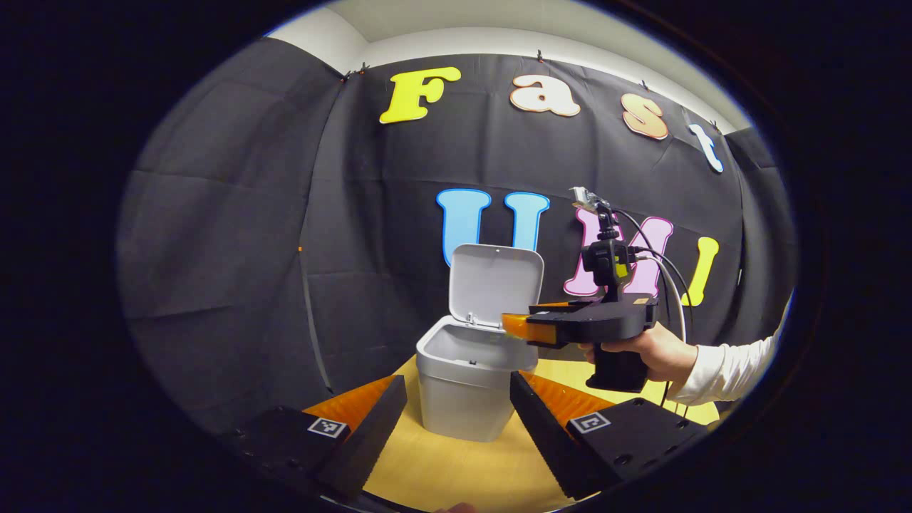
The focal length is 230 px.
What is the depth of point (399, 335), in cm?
88.5
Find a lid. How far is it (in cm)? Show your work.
Position in the image: (495, 271)
Edge pixels: (449, 282), (540, 290)
Size in pixels = √((540 - 449)² + (290 - 282)²) = 91 px
Real size ≈ 20.1 cm
Distance from the camera = focal length × real size / size in pixels = 230 × 20.1 / 91 = 50.8 cm
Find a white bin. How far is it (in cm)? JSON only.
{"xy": [470, 357], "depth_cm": 55.7}
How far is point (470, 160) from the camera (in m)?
0.64
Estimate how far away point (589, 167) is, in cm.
54.9
